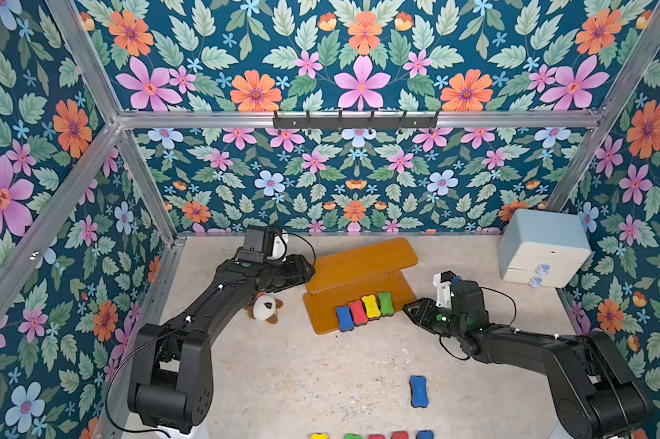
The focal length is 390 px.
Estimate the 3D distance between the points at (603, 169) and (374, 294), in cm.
66.4
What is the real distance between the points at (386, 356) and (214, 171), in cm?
69.3
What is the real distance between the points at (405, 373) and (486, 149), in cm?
63.5
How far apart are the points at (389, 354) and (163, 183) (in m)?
0.801
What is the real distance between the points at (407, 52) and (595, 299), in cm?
78.7
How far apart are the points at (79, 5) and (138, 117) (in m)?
0.238
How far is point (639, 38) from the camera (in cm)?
82.2
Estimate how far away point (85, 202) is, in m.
0.880
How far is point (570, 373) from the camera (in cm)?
49.9
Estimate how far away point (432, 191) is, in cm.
115.5
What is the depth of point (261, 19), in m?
0.796
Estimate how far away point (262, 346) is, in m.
0.985
